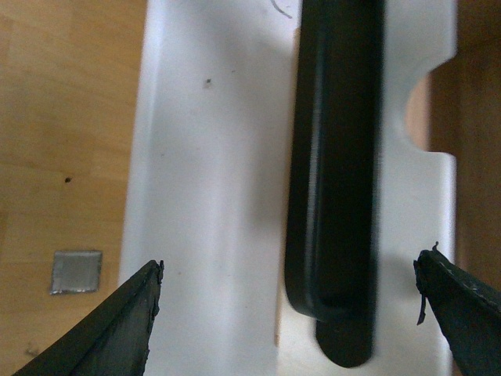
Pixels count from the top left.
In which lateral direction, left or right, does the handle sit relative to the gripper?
right

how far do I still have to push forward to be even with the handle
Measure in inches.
0.9

